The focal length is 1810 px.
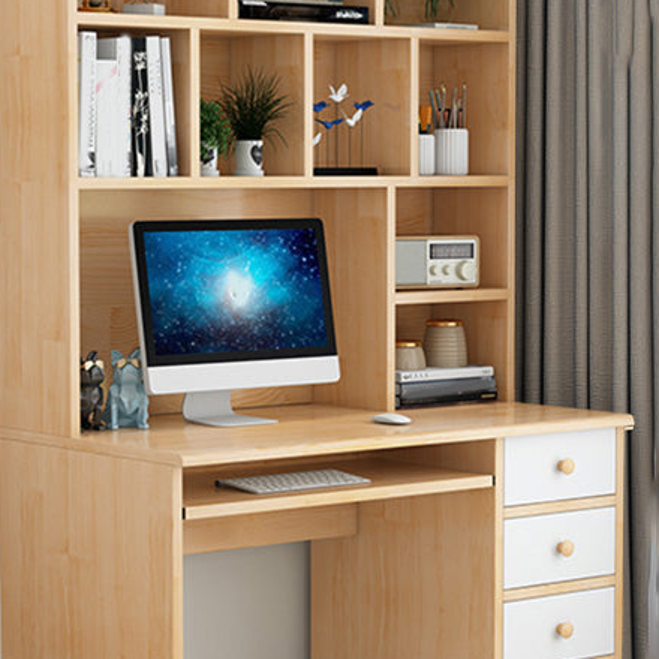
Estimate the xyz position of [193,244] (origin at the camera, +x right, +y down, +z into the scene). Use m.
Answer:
(-0.29, -0.18, 3.82)

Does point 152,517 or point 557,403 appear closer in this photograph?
point 152,517

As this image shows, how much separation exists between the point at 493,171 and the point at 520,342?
435mm

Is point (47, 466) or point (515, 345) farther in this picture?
point (515, 345)

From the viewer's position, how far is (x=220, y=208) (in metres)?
4.12

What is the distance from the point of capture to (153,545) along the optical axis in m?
3.41

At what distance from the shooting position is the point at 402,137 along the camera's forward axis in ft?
13.5

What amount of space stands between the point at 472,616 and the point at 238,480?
2.09ft

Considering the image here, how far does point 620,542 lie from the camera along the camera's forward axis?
4.02 m

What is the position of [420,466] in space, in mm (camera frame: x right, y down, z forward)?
(202, 305, 4027)

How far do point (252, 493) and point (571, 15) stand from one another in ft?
4.83

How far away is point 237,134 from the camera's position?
157 inches

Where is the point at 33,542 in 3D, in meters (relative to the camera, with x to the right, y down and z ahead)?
(-0.61, 0.44, 3.73)

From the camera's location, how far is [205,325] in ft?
12.5

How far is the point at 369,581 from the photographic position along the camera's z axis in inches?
164

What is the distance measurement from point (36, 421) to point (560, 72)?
1.51m

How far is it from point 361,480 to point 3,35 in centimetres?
117

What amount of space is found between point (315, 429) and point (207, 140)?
66 cm

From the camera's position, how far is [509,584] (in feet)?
12.6

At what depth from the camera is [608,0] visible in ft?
13.7

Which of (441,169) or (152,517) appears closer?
(152,517)
